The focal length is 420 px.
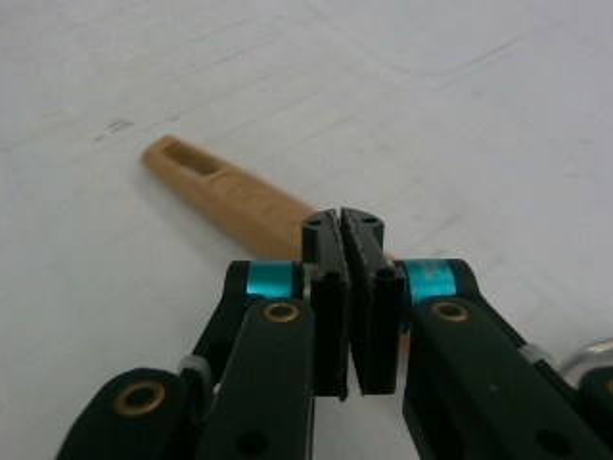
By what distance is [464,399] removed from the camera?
5.5cm

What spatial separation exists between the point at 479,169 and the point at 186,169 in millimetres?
109

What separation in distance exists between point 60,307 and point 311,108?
0.116 metres

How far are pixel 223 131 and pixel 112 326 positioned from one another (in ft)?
0.272

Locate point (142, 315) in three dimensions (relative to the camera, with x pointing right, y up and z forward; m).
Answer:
(-0.049, -0.025, 0.122)

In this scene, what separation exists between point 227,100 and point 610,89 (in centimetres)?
17.2

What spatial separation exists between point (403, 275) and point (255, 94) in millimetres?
123

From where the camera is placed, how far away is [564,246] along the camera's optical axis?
146 mm

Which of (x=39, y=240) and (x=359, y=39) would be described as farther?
(x=359, y=39)

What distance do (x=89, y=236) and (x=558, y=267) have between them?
156mm

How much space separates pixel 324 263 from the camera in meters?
0.080

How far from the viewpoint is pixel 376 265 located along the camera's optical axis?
0.262 ft

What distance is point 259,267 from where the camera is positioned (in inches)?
3.29

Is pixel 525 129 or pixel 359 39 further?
pixel 359 39

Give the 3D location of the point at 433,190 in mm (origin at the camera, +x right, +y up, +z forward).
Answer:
(47, 14, 154)

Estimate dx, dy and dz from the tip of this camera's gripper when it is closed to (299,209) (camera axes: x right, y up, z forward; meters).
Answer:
(-0.008, 0.012, 0.004)

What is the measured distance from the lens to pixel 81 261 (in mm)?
130

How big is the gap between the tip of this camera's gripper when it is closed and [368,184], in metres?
0.049

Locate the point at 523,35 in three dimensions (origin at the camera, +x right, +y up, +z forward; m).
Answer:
(0.108, 0.096, 0.208)

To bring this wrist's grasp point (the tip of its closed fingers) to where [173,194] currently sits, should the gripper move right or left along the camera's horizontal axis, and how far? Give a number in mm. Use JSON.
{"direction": "left", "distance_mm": 53}

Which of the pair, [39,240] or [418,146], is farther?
[418,146]

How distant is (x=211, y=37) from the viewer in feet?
0.630

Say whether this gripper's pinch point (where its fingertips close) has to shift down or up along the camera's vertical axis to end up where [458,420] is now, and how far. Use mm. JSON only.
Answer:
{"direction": "down", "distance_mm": 19}

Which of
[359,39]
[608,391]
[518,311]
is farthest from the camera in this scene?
[359,39]

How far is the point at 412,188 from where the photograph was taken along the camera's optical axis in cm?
15.4

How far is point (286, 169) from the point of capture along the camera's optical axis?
0.506ft

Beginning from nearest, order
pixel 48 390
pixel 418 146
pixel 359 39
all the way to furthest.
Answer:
pixel 48 390 < pixel 418 146 < pixel 359 39
